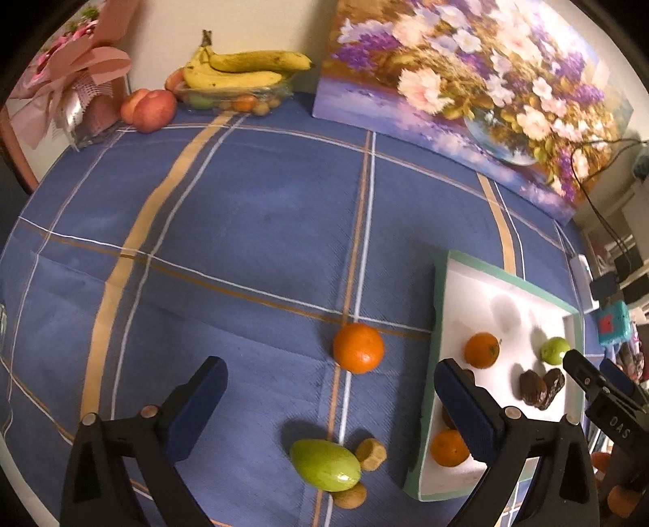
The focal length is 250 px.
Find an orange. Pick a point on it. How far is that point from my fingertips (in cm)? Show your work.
Where the fingertips would meet: at (327, 349), depth ≈ 13.1 cm
Orange: at (357, 343), depth ≈ 16.9 cm
Ahead = object depth − fingertip depth = 16.9 − 13.1 = 3.8 cm
Right of the fingertips ≈ 2.0 cm
Down from the fingertips ≈ 0.6 cm
Straight-line distance = √(ahead² + right² + down²) = √(3.8² + 2.0² + 0.6²) = 4.3 cm
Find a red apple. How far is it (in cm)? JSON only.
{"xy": [154, 112], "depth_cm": 23.2}
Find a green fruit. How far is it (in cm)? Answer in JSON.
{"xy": [323, 463], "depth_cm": 13.0}
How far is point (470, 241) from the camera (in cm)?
26.1
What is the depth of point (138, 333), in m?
0.164
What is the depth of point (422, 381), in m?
0.192
